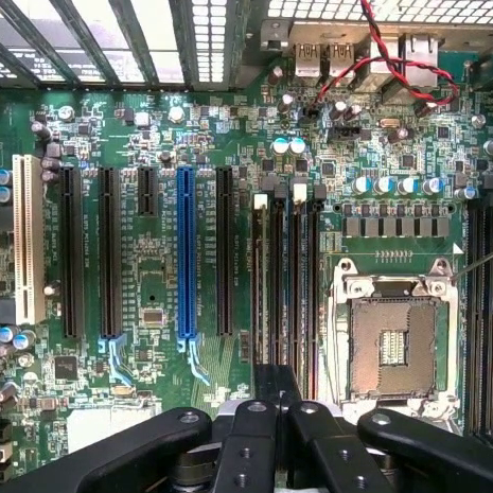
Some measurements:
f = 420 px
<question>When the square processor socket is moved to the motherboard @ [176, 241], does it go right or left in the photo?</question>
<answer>Left</answer>
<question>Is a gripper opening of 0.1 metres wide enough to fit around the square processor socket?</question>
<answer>Yes</answer>
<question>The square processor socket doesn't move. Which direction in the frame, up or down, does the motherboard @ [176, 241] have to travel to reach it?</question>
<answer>Down</answer>
